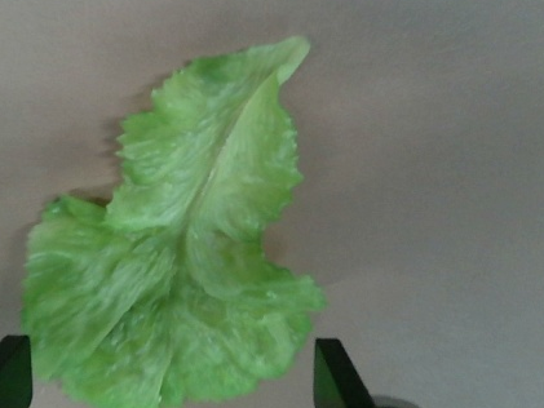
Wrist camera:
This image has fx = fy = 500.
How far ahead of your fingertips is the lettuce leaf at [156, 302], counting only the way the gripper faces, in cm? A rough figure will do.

3 centimeters

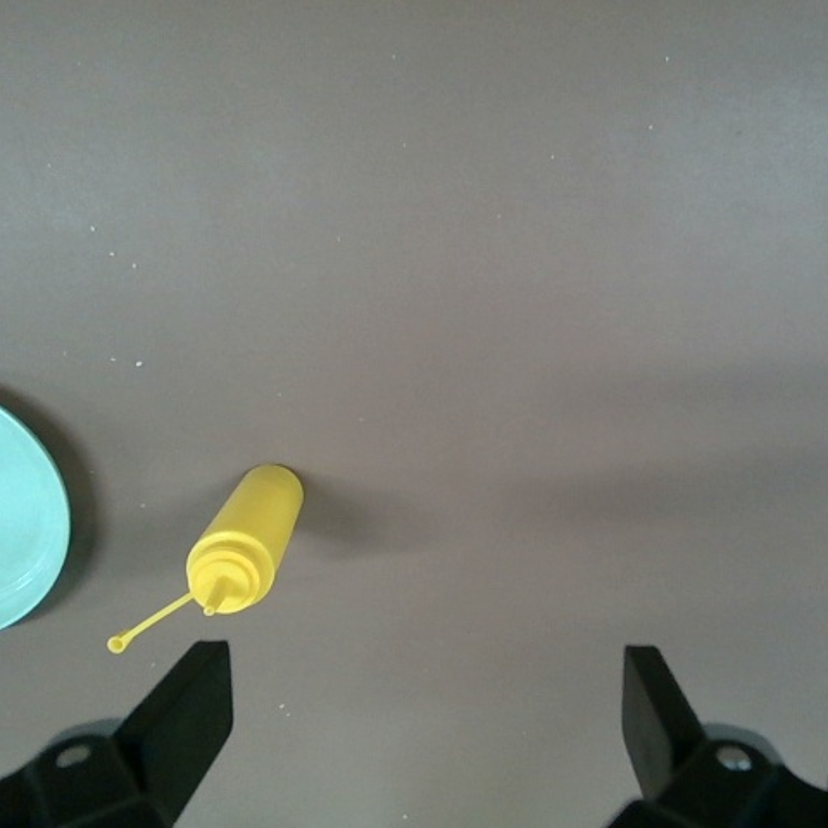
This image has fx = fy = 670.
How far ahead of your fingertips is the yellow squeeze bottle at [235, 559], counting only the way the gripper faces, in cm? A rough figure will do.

19 centimeters

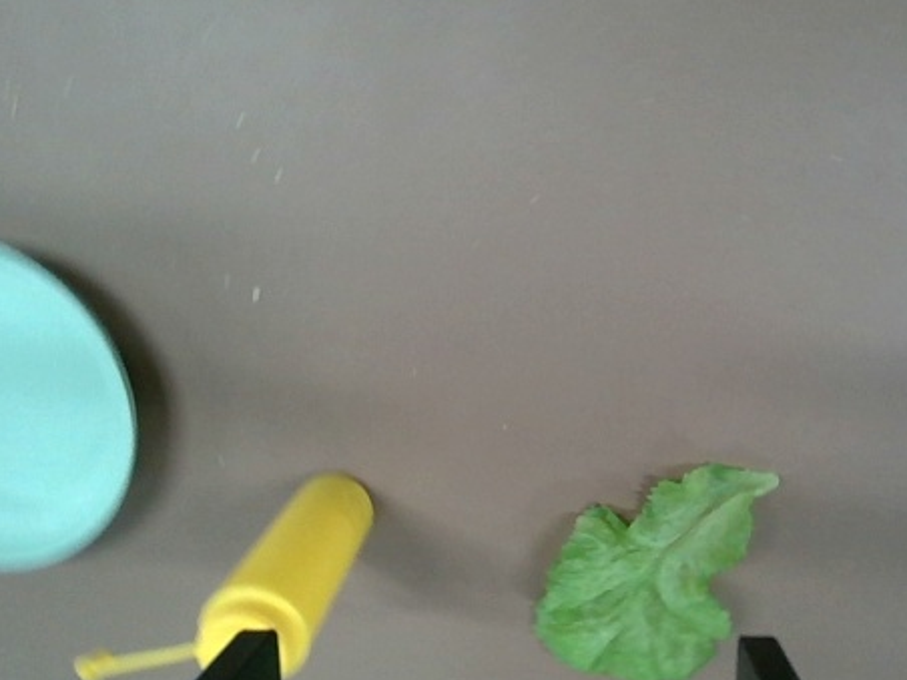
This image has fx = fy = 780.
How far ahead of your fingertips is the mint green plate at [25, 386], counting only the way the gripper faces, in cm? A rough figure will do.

31 centimeters

